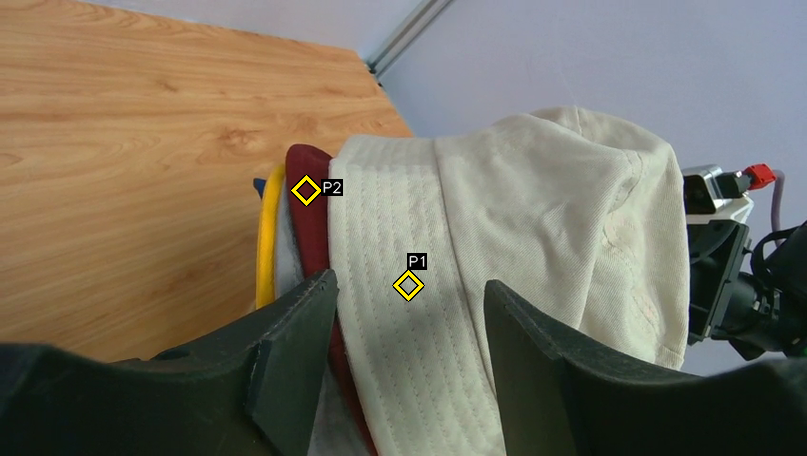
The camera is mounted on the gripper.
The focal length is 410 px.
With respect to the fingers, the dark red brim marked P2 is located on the left.
